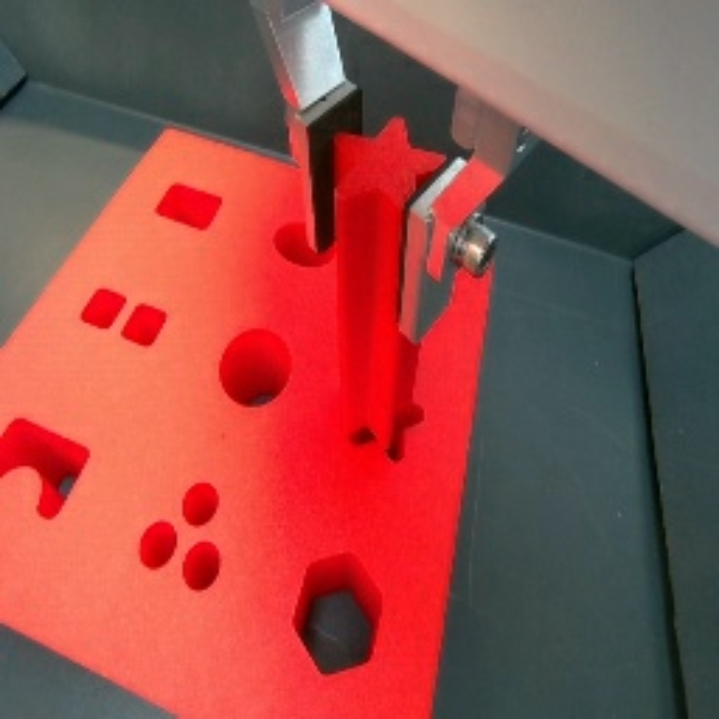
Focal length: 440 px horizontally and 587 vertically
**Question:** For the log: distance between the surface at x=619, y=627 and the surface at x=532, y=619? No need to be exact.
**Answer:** 5 cm

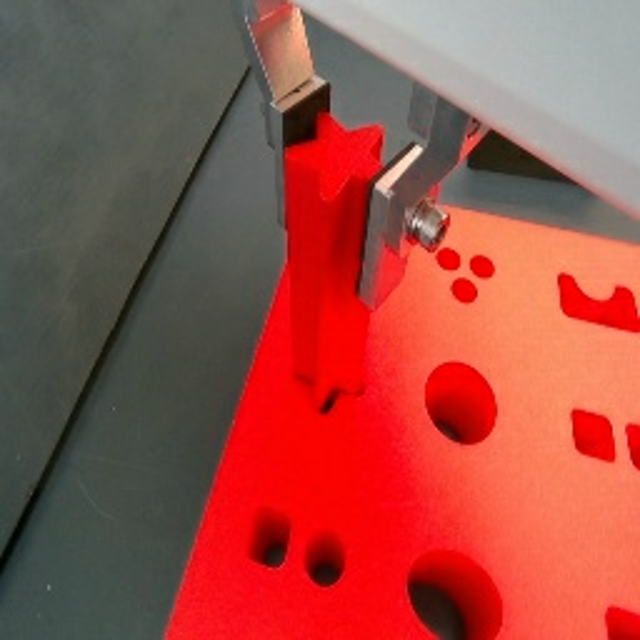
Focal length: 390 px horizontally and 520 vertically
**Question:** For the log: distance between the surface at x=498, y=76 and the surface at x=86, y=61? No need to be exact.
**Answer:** 34 cm

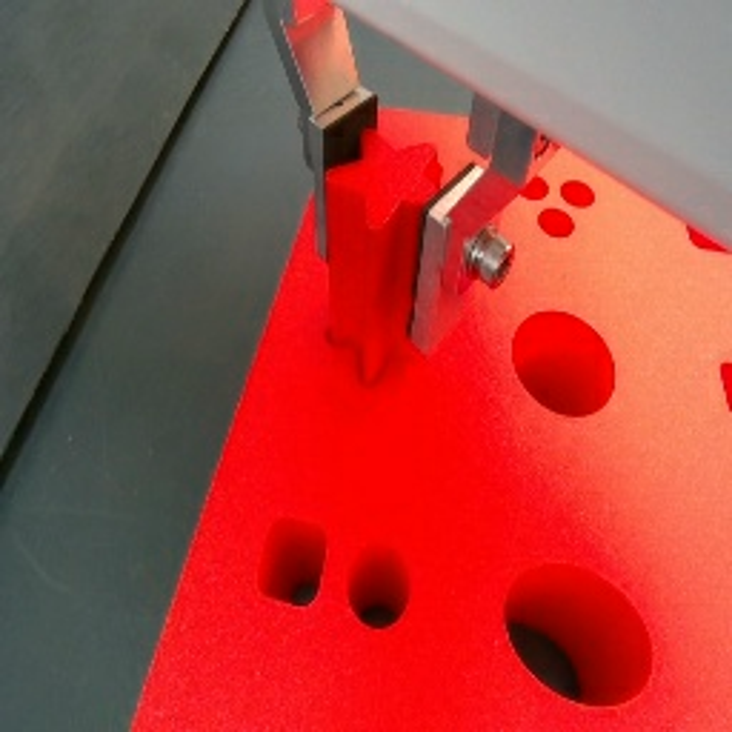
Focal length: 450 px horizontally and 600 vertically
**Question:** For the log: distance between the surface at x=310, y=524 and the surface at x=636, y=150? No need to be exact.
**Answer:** 10 cm

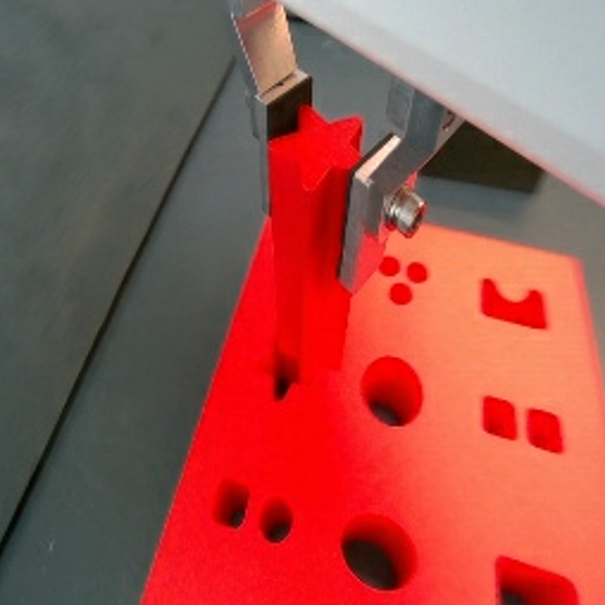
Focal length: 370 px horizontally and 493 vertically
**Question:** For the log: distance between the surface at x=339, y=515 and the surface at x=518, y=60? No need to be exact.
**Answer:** 17 cm

